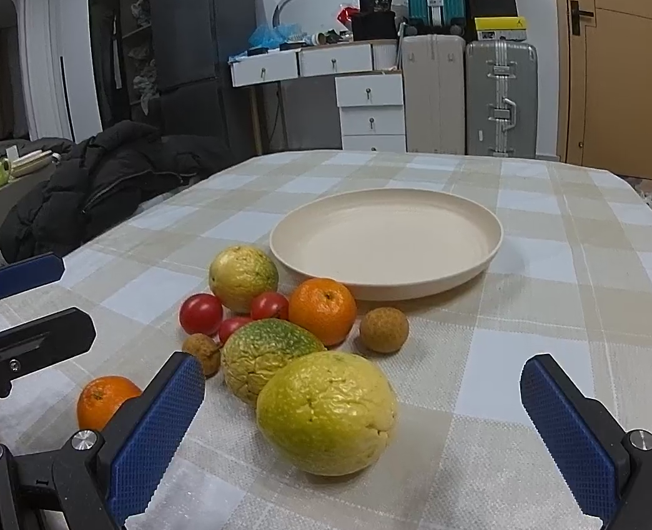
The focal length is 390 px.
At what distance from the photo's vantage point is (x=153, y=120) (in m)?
2.455

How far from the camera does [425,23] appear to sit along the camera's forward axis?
1608mm

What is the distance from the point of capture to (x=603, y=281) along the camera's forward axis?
251 mm

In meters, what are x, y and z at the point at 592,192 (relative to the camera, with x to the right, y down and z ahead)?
(0.368, -0.099, 0.431)

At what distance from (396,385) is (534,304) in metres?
0.123

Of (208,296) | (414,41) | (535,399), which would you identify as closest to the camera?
(535,399)

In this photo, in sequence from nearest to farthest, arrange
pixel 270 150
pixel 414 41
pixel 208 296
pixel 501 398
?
pixel 501 398
pixel 208 296
pixel 414 41
pixel 270 150

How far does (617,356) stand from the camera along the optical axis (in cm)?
18.0

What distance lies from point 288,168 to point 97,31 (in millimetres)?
2941

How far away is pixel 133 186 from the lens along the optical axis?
32.14 inches

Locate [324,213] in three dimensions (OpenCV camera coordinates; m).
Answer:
(-0.002, -0.054, 0.401)

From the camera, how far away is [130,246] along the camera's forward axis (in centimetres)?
41.2

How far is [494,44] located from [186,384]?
6.275ft

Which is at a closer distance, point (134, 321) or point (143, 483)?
point (143, 483)

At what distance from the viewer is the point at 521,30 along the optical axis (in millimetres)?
1443

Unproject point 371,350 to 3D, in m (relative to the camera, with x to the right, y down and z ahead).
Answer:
(0.027, 0.051, 0.225)

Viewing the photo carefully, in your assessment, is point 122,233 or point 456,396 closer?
point 456,396

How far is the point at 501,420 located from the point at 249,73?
223.5 centimetres

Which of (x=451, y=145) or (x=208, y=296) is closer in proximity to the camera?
(x=208, y=296)

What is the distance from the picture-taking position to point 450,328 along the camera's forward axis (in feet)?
0.770

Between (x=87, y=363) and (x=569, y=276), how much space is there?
0.374 meters

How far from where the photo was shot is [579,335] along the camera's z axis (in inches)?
8.05

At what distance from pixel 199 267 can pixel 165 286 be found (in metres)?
0.041
